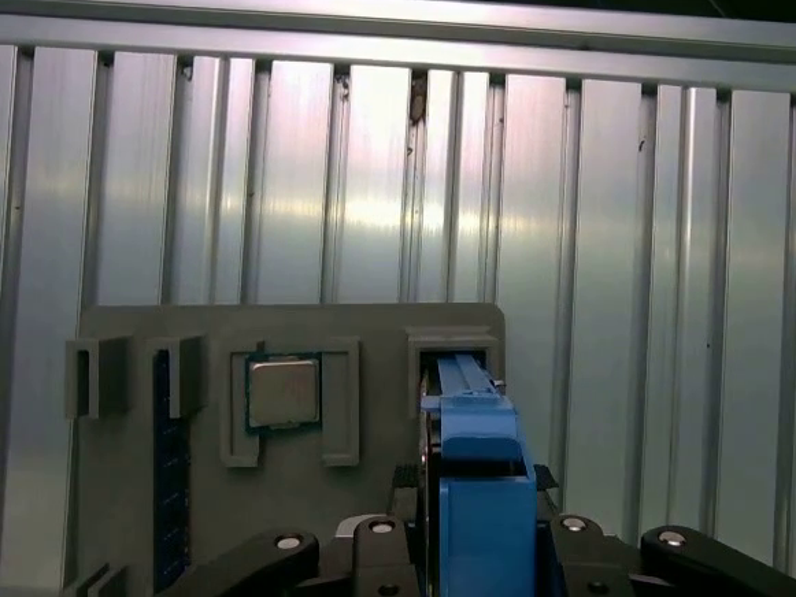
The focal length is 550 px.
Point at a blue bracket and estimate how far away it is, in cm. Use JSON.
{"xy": [488, 485], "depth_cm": 11.6}
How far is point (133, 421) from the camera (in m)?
0.262
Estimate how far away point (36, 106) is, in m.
0.273
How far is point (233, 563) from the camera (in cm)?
9.7
